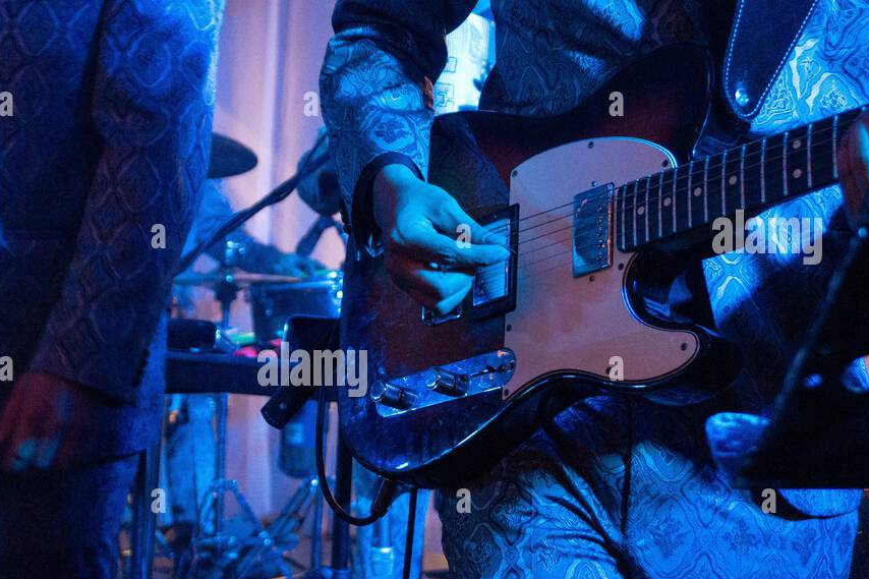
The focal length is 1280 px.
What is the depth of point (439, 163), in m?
1.483
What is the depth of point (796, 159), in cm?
108.3
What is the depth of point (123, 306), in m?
1.526
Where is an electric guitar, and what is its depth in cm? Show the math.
Pixel: (564, 272)
Endpoints: (353, 450), (858, 113)
Span in the image = √((858 - 353)² + (450 - 113)²) = 607 px
Real span ≈ 60.7 cm
Distance = focal length · real span / span in the image = 1280 · 60.7 / 607 = 128.0 cm
